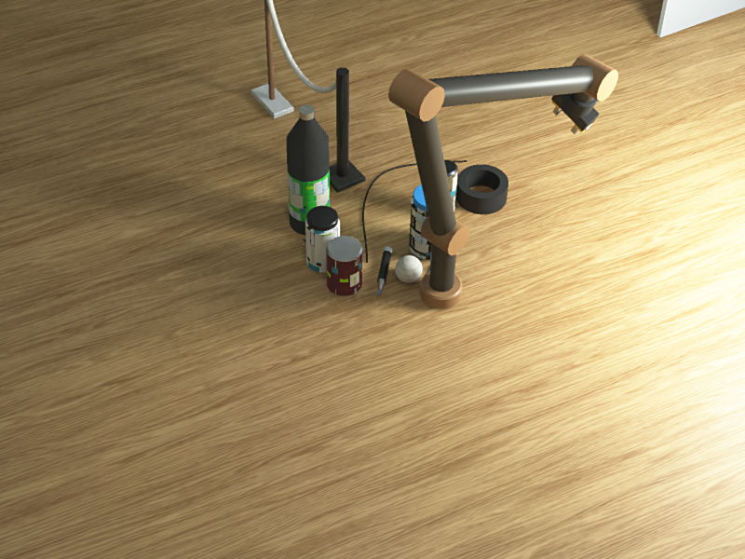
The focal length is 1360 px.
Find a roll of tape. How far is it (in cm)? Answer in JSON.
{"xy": [482, 179], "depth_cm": 303.9}
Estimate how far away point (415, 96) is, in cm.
230.4
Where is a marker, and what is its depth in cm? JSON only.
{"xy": [384, 267], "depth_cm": 284.4}
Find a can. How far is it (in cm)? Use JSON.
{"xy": [344, 265], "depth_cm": 274.2}
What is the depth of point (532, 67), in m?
3.358
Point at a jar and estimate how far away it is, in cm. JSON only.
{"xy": [319, 235], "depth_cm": 277.1}
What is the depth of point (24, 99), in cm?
324.3
